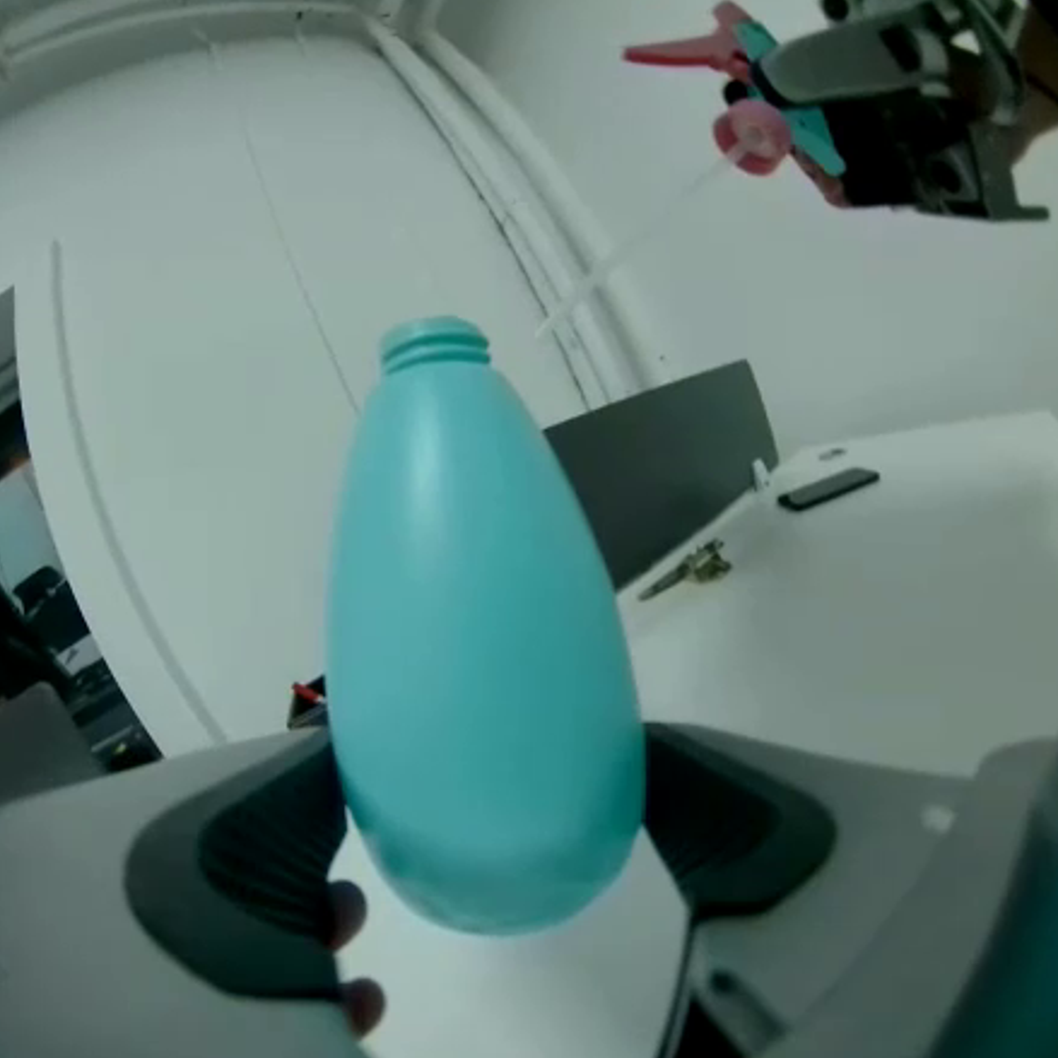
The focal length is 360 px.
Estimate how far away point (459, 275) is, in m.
0.670
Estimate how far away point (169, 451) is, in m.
0.455
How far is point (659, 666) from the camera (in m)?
0.318
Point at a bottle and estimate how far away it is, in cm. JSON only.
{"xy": [480, 671], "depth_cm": 5.0}
